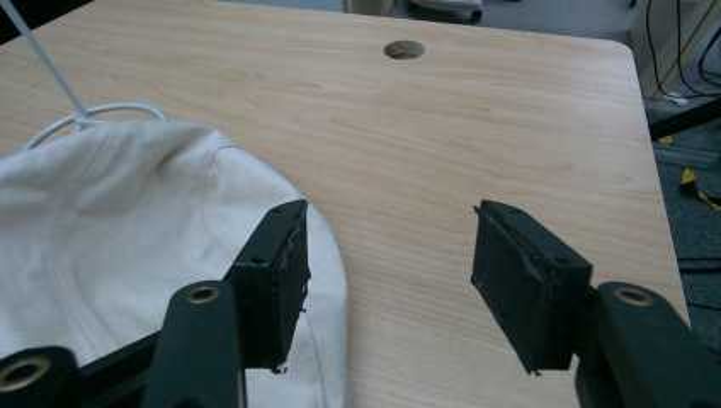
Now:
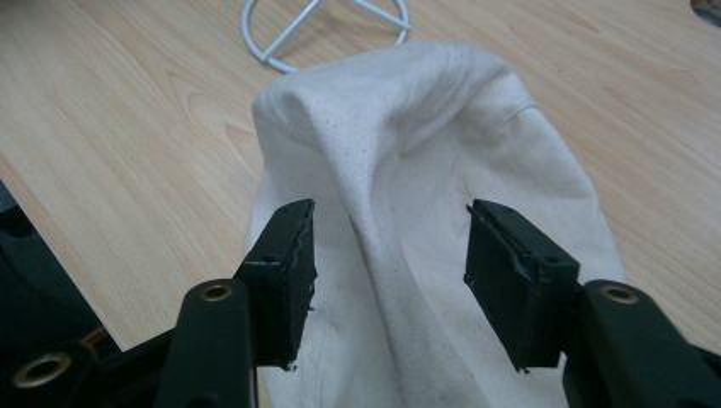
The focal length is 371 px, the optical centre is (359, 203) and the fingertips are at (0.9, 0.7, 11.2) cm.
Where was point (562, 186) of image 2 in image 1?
[269, 194]
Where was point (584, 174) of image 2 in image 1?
[290, 186]
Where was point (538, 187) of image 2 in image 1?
[257, 204]
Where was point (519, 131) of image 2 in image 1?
[221, 167]
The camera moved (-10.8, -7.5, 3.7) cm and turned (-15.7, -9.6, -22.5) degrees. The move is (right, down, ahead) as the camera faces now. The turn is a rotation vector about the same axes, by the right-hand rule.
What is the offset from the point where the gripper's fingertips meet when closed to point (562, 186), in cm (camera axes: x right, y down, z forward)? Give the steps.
Match in image 1: (269, 194)
Lens distortion: small
With the camera's turn undone = (269, 194) rotated by (15.7, 9.6, 22.5) degrees = (359, 70)
Parallax in x = 359 - 562 = -203 px
Pixels from centre = 359 - 359 = 0 px
Depth = (focal length * move right - pixels from centre * move ahead) / parallax = (371 * (-10.8) - 0 * 3.7) / (-203) = (-4006.8 - 0) / (-203) = -4006.8 / (-203) = 19.7 cm
Right of the camera = (x - centre x) * depth / focal length = (562 - 359) * 19.7 / 371 = 10.8 cm
Down from the camera = (y - centre y) * depth / focal length = (186 - 203) * 19.7 / 371 = -0.9 cm
From the fingertips = (right, down, depth) - fingertips = (10.8, -0.9, 19.7) - (0.9, 0.7, 11.2) = (9.9, -1.6, 8.5) cm
Between the fingers? no
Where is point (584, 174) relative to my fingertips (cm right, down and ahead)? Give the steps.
Match in image 1: (290, 186)
Lens distortion: small
With the camera's turn undone = (290, 186) rotated by (15.7, 9.6, 22.5) degrees = (382, 69)
Parallax in x = 382 - 584 = -202 px
Pixels from centre = 382 - 359 = 23 px
Depth = (focal length * move right - pixels from centre * move ahead) / parallax = (371 * (-10.8) - 23 * 3.7) / (-202) = (-4006.8 - 85.1) / (-202) = -4091.9 / (-202) = 20.3 cm
Right of the camera = (x - centre x) * depth / focal length = (584 - 359) * 20.3 / 371 = 12.3 cm
Down from the camera = (y - centre y) * depth / focal length = (174 - 203) * 20.3 / 371 = -1.6 cm
From the fingertips = (right, down, depth) - fingertips = (12.3, -1.6, 20.3) - (0.9, 0.7, 11.2) = (11.4, -2.3, 9.1) cm
Between the fingers? no
